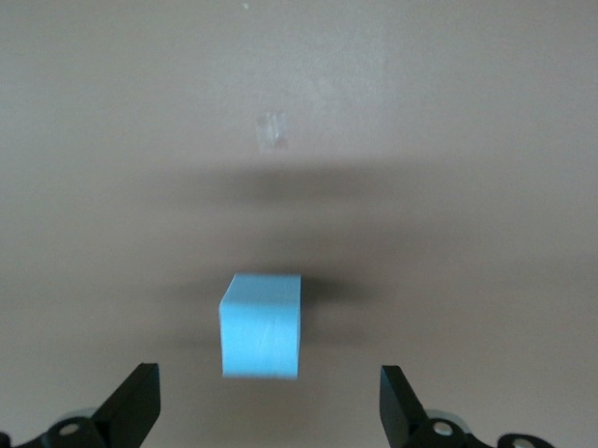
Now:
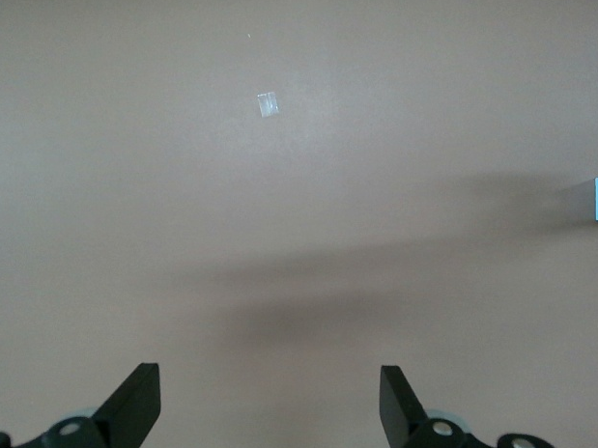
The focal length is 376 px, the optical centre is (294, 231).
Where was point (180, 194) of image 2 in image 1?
[123, 277]
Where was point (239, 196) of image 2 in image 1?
[215, 288]
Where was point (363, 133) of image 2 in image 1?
[426, 210]
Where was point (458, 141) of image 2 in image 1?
[581, 235]
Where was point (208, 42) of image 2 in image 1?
[170, 33]
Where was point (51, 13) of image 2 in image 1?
out of view
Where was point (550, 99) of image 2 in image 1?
out of view
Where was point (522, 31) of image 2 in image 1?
out of view
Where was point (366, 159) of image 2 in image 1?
[424, 251]
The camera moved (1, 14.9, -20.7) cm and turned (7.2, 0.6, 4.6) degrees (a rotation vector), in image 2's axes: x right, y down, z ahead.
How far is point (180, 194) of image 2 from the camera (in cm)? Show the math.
Same point in image 1: (123, 277)
Lens distortion: small
With the camera's turn undone = (123, 277) rotated by (-7.2, -0.6, -4.6) degrees = (120, 341)
Parallax in y = 341 - 194 = 147 px
Pixels from centre = 341 - 231 = 110 px
Depth = (focal length * move down - pixels from centre * move ahead) / parallax = (376 * 14.9 - 110 * (-20.7)) / 147 = (5602.4 - (-2277)) / 147 = 7879.4 / 147 = 53.6 cm
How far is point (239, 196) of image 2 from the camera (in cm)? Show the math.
Same point in image 1: (215, 288)
Lens distortion: small
With the camera's turn undone = (215, 288) rotated by (-7.2, -0.6, -4.6) degrees = (215, 344)
Parallax in y = 344 - 196 = 148 px
Pixels from centre = 344 - 231 = 113 px
Depth = (focal length * move down - pixels from centre * move ahead) / parallax = (376 * 14.9 - 113 * (-20.7)) / 148 = (5602.4 - (-2339.1)) / 148 = 7941.5 / 148 = 53.7 cm
